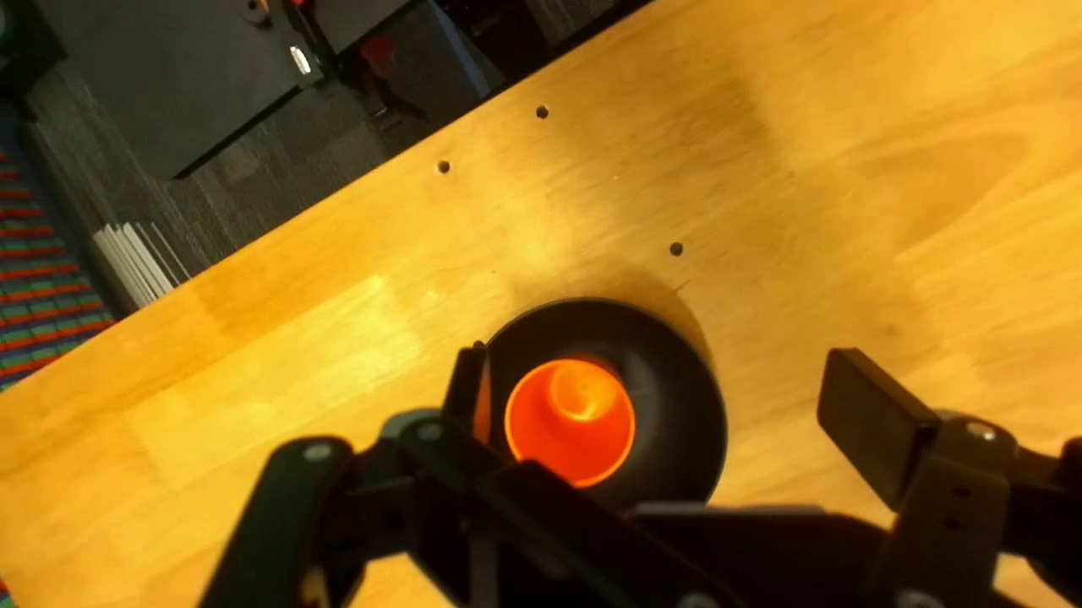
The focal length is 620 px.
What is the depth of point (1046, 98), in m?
0.383
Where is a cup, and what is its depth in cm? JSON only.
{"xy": [575, 422], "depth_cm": 45.6}
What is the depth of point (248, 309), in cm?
50.0
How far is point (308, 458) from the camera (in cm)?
10.4
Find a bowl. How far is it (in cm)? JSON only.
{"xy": [680, 415], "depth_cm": 43.9}
